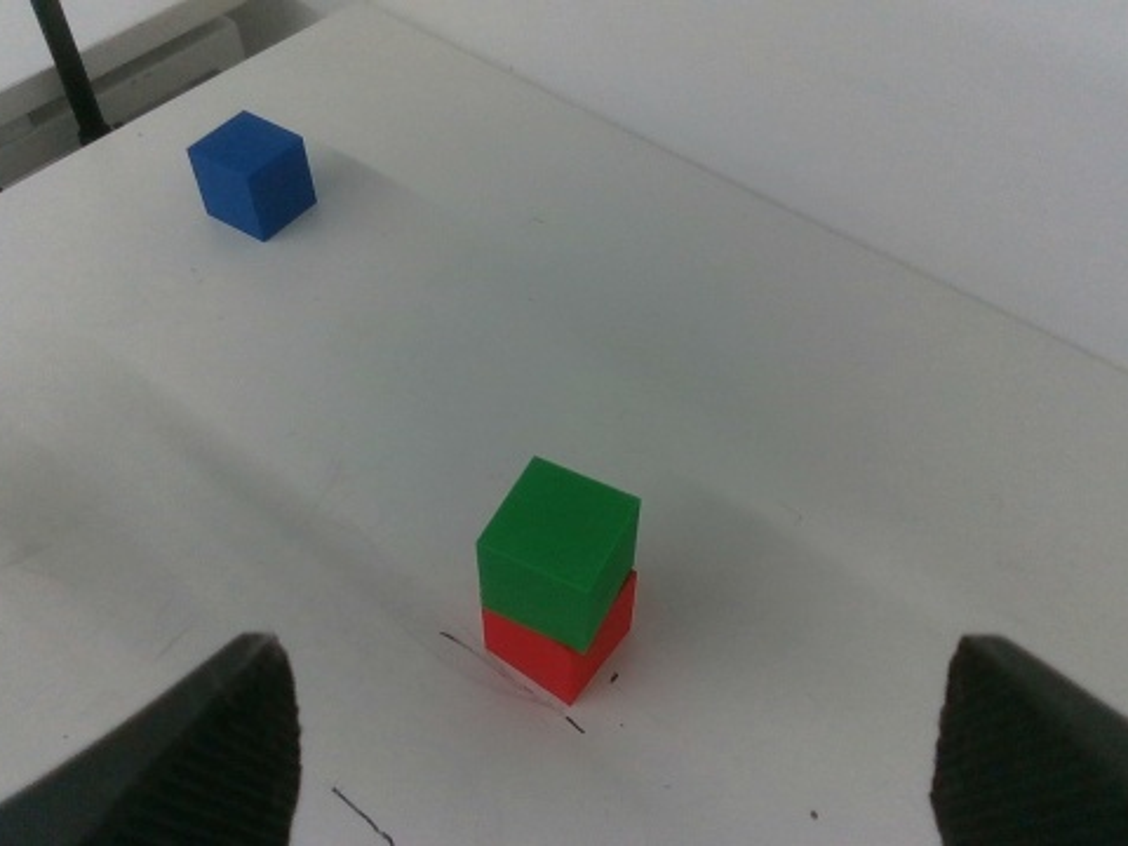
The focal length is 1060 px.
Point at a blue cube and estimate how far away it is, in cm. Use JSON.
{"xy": [250, 165], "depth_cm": 64.0}
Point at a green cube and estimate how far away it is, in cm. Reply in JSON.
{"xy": [562, 527], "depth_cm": 41.9}
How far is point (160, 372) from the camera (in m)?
0.60
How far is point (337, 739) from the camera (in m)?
0.47
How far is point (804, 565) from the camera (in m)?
0.53
